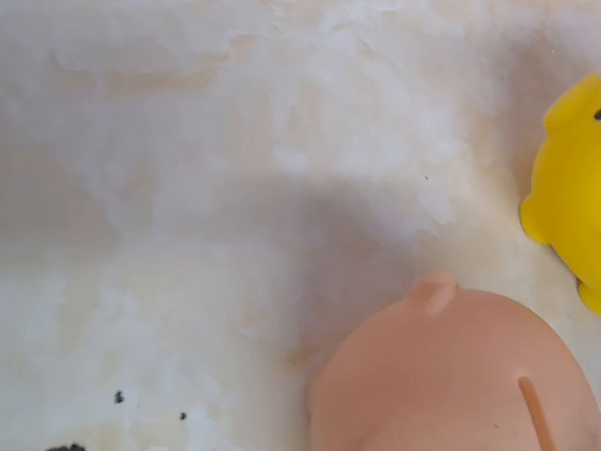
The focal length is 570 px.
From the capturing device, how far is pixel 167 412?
0.240 m

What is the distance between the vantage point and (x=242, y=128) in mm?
276

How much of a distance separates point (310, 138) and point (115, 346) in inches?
4.88

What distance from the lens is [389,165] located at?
29.5 cm

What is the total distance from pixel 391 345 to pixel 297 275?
0.263 ft

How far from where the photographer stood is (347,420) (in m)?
0.195

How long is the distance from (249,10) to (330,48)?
4.6cm

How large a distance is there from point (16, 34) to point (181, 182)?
93mm

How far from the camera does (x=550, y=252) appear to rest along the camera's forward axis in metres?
0.313

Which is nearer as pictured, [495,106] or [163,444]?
[163,444]

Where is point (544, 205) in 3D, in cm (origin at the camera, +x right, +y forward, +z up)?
(12.2, 27.6, 1.0)

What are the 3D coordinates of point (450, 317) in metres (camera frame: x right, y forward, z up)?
(0.050, 0.191, -0.027)

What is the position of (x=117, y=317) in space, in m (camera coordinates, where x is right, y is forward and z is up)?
(-0.072, 0.242, -0.033)

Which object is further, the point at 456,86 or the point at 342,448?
the point at 456,86

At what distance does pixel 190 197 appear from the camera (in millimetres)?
261

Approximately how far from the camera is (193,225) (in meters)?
0.259

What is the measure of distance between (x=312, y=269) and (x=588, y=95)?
0.154m

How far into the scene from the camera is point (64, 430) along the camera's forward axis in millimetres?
229

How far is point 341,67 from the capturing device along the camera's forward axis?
0.301m

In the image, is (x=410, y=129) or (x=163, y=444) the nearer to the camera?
(x=163, y=444)

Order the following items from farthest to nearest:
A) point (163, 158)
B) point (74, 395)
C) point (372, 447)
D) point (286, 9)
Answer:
point (286, 9) → point (163, 158) → point (74, 395) → point (372, 447)

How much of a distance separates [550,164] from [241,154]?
15.0 centimetres

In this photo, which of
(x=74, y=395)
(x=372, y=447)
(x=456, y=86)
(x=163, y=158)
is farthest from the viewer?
(x=456, y=86)
